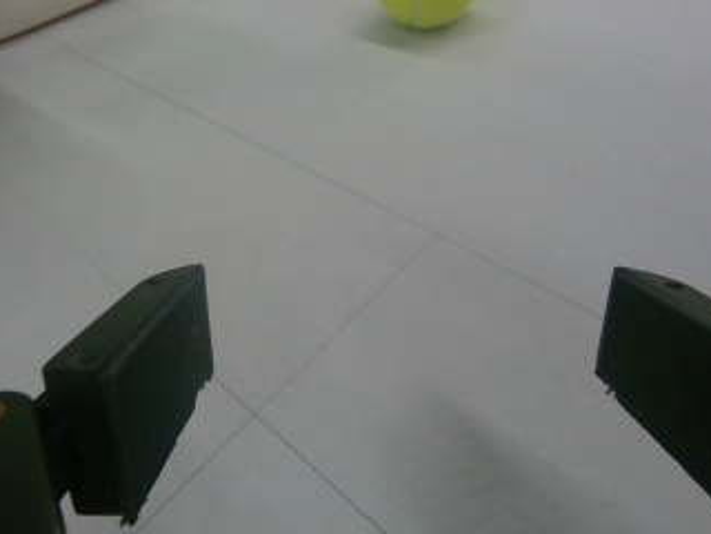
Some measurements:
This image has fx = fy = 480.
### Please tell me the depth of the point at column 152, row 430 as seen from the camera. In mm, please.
74 mm

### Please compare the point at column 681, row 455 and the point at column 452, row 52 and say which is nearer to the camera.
the point at column 681, row 455

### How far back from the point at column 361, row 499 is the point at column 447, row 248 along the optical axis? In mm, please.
54 mm

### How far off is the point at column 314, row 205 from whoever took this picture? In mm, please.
204 mm

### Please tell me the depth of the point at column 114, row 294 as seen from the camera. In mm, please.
182 mm

